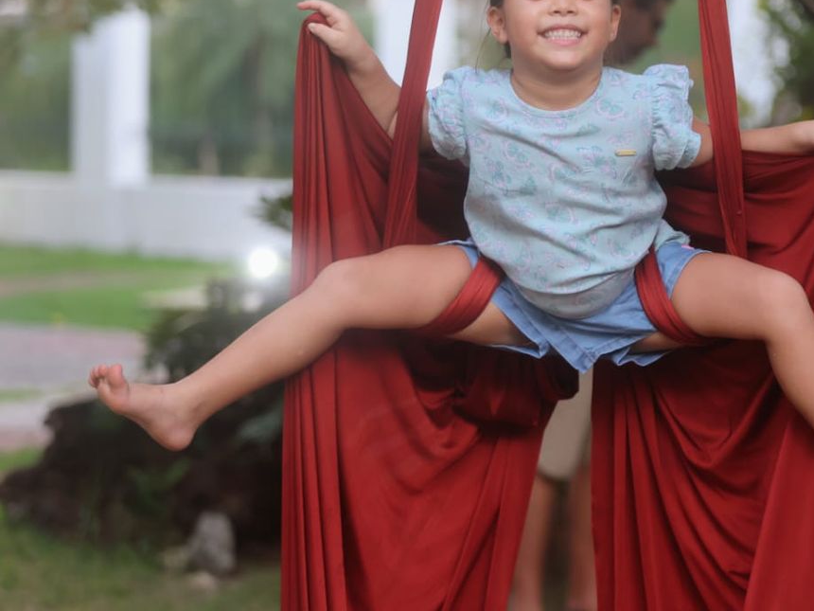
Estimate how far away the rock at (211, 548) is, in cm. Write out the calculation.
Edges: (211, 510), (211, 574)
True size ≈ 19.2 cm
Apparent size = 574 - 510 = 64 px
Focal length ≈ 1450 px
Depth = focal length · true size / apparent size = 1450 · 19.2 / 64 = 435.0 cm
